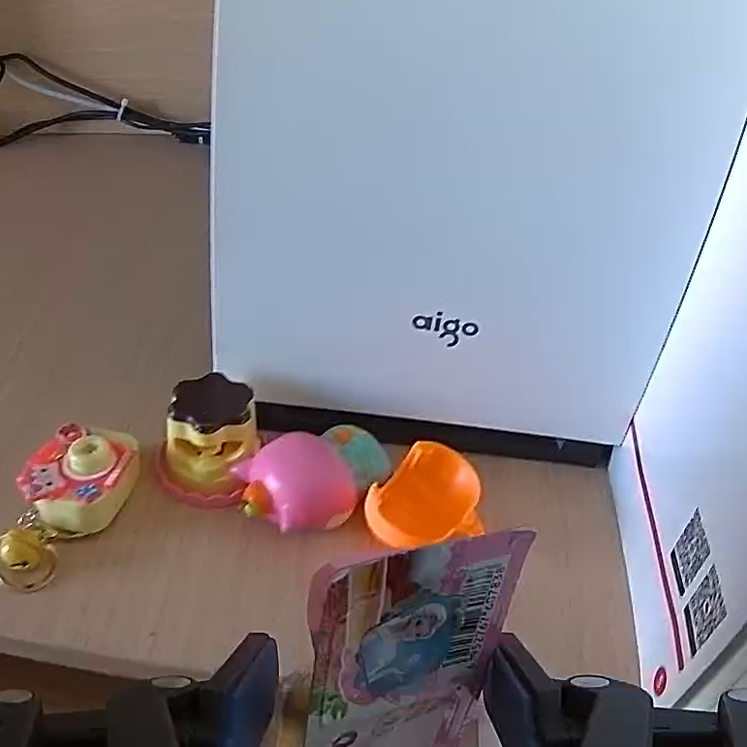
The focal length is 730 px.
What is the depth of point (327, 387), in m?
0.37
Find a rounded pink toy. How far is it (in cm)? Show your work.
Position in the image: (296, 482)
Opposite edges: (244, 502), (350, 467)
Size in pixels = √((350 − 244)² + (502 − 467)²) = 112 px
Physical size ≈ 5.2 cm
Depth = focal length × physical size / size in pixels = 730 × 5.2 / 112 = 33.9 cm
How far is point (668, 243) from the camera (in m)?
0.29
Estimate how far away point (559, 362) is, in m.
0.35
